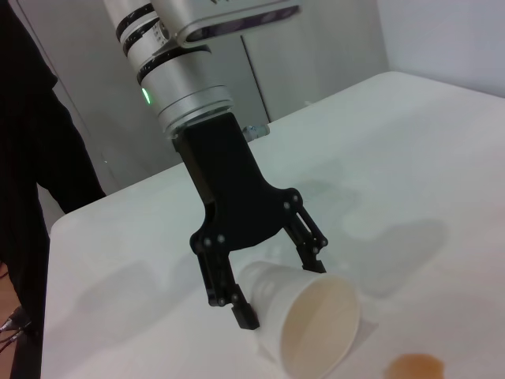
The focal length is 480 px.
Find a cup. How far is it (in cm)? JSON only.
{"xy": [308, 311], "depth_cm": 32.5}
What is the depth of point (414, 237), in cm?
44.7
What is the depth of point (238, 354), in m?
0.386
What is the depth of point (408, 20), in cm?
73.4
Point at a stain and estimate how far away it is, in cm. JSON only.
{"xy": [409, 366], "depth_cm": 33.4}
